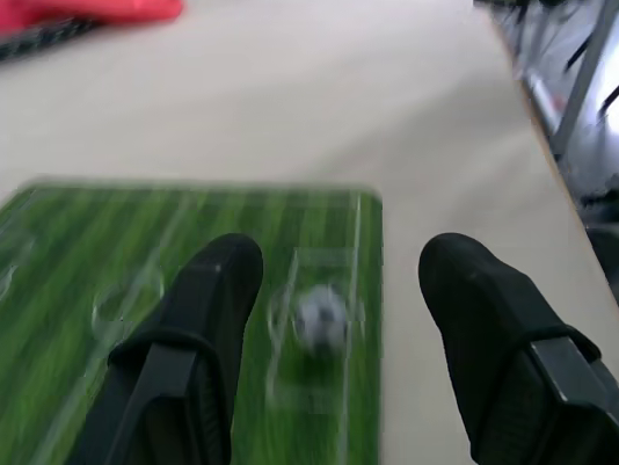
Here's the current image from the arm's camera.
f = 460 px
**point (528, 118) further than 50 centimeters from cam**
No.

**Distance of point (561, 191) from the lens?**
25.3 centimeters.

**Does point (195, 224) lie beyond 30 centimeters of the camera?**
No.

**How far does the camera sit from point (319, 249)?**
22.9 centimeters.

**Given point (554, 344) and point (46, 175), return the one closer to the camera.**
Point (554, 344).

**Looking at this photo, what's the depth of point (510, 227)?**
23.3 centimeters.

